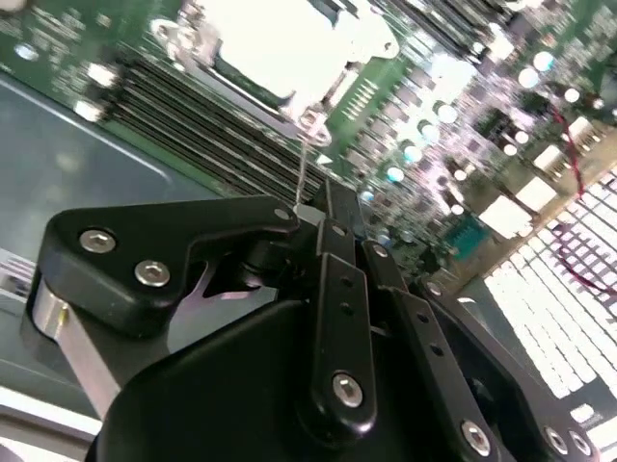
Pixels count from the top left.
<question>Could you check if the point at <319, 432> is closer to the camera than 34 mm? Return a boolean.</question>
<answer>false</answer>
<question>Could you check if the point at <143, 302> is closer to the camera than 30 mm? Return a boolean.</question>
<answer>false</answer>
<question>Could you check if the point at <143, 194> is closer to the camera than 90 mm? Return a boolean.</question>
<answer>false</answer>
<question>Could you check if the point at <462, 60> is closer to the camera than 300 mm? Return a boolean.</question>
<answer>true</answer>
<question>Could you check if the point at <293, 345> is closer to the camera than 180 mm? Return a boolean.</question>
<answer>true</answer>
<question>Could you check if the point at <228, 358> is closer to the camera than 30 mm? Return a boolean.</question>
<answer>false</answer>
